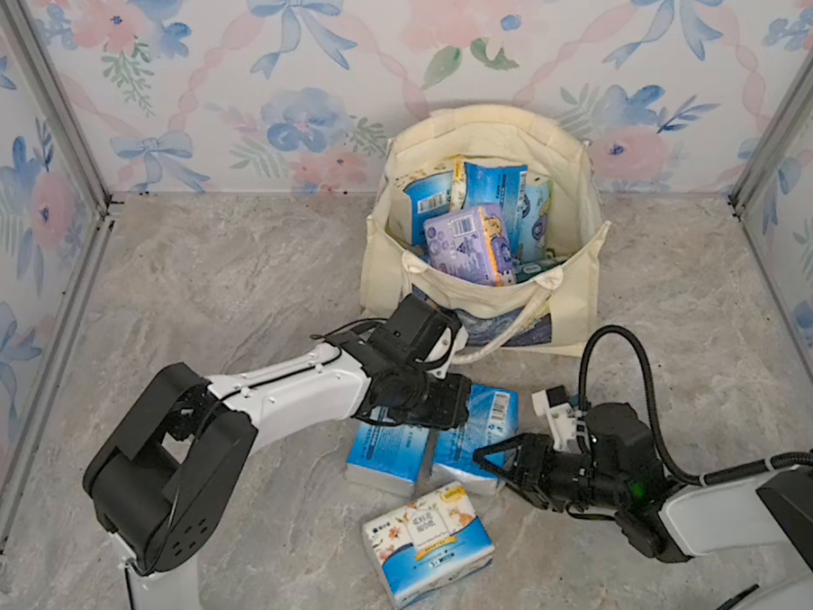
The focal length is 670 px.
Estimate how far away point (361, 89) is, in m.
1.109
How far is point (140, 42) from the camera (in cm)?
103.2
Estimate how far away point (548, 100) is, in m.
1.120
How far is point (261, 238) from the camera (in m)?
1.178
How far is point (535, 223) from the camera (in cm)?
98.3
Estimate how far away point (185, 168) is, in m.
1.227
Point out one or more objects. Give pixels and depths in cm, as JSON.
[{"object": "blue tissue pack barcode", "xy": [483, 185], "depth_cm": 90.4}, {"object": "blue tissue pack near bag", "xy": [429, 196], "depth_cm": 95.4}, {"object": "purple tissue pack", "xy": [479, 242], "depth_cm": 85.2}, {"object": "floral blue tissue pack upright", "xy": [534, 193], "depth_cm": 96.6}]
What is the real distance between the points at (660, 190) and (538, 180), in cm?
42.4
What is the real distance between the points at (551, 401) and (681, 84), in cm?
58.9
